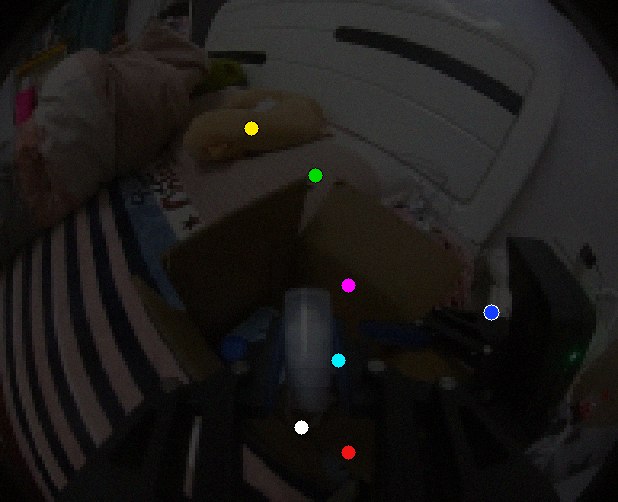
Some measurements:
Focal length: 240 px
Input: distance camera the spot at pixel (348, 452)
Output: 118 millimetres
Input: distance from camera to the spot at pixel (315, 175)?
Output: 352 millimetres
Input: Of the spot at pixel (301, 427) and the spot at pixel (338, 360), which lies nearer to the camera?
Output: the spot at pixel (338, 360)
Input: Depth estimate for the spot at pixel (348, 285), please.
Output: 229 millimetres
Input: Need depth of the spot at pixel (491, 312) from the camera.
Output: 386 millimetres
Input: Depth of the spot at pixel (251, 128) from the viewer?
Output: 362 millimetres
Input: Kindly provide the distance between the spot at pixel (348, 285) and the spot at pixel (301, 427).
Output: 160 millimetres
